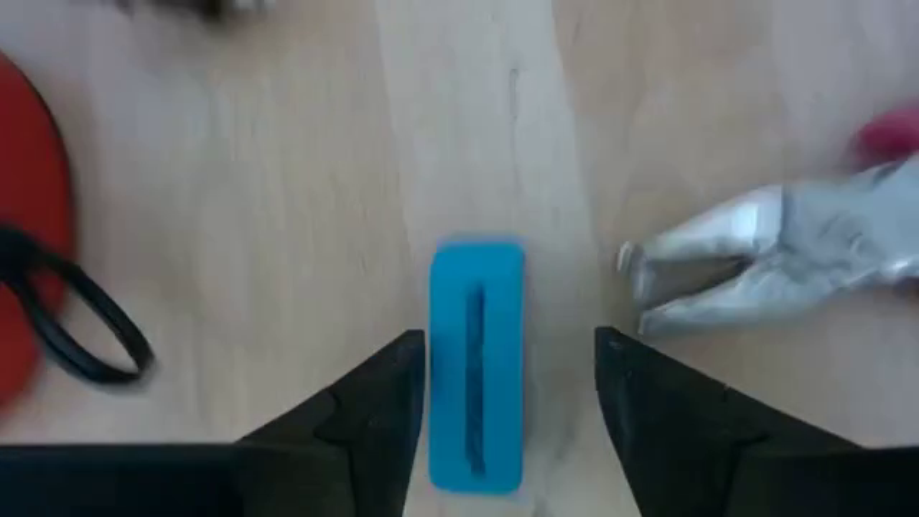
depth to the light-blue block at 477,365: 11 cm
